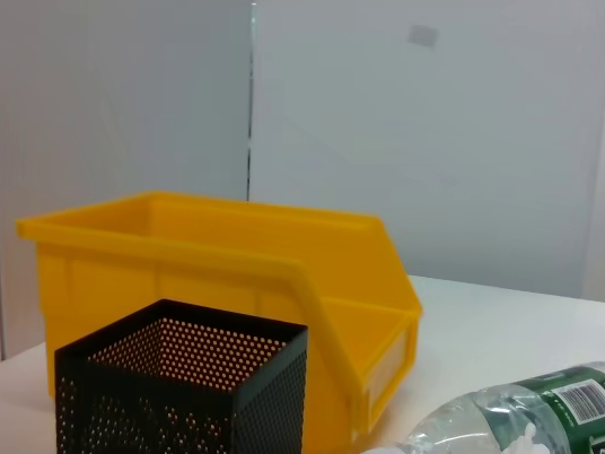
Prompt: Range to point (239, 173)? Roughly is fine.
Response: 84 centimeters

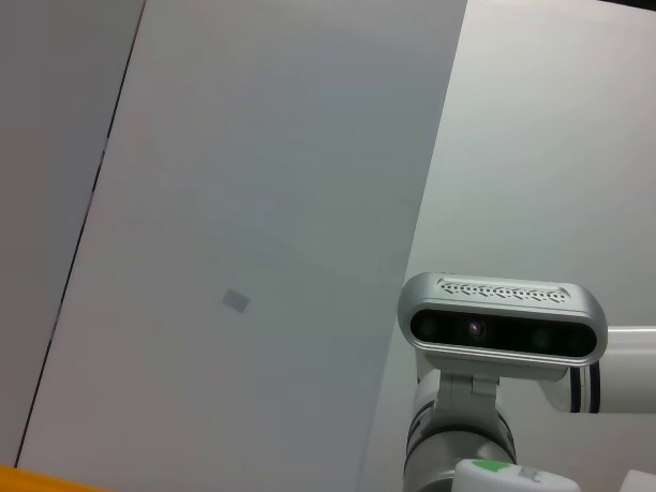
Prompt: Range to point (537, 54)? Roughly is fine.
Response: 235 centimeters

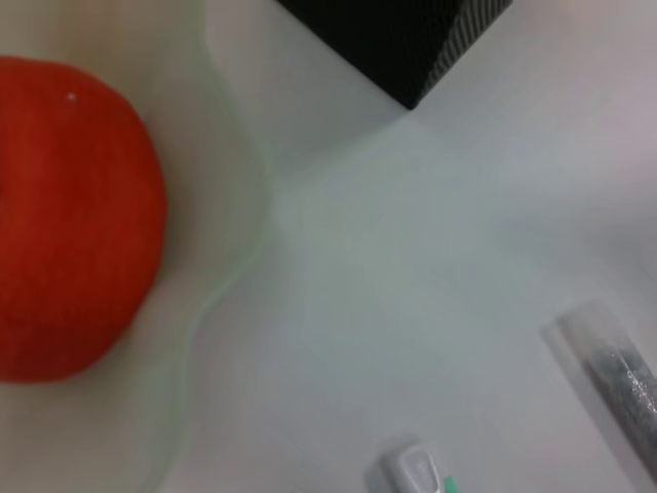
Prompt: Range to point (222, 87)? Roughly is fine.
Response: 22 centimeters

